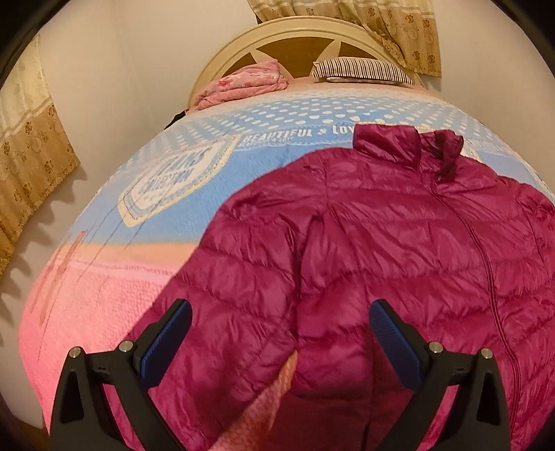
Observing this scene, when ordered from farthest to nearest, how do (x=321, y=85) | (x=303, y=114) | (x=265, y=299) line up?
(x=321, y=85) → (x=303, y=114) → (x=265, y=299)

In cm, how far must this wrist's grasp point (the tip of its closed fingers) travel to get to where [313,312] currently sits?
4.7

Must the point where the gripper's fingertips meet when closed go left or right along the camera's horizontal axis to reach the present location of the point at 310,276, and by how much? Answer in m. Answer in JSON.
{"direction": "right", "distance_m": 0.027}

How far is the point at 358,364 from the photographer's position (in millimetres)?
122

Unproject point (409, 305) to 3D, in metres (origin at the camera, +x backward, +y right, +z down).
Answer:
(-0.141, 0.103, 0.054)

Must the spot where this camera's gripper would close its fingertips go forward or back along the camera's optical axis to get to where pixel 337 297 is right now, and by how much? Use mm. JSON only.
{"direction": "forward", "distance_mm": 26}

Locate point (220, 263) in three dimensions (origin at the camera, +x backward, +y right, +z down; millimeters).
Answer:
(-214, -62, 25)

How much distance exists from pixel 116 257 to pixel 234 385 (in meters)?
0.300

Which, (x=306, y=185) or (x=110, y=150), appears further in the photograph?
(x=110, y=150)

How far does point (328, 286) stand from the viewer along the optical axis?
0.169 m

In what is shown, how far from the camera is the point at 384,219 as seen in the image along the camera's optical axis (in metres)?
0.203

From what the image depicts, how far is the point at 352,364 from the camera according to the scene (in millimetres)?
123

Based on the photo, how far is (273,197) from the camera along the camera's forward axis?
250 mm

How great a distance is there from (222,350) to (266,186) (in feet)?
0.639

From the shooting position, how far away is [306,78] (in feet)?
3.820

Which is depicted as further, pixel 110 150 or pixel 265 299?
pixel 110 150

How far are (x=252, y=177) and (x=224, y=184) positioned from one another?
5.0 centimetres

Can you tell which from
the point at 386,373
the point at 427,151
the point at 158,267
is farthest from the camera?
the point at 427,151

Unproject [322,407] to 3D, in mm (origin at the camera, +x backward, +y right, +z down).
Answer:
(-111, 29, 116)

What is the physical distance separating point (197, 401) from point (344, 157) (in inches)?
13.52

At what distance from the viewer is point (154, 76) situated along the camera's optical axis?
4.177 ft

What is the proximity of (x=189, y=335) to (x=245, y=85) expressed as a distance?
1289 mm

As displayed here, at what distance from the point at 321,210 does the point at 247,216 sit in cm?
8.3

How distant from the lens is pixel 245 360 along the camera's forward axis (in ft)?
0.498

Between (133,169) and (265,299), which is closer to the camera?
(265,299)

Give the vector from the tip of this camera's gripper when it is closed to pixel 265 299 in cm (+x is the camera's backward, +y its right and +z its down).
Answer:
(-4.8, -1.2, 1.8)

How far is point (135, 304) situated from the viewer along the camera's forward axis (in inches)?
8.62
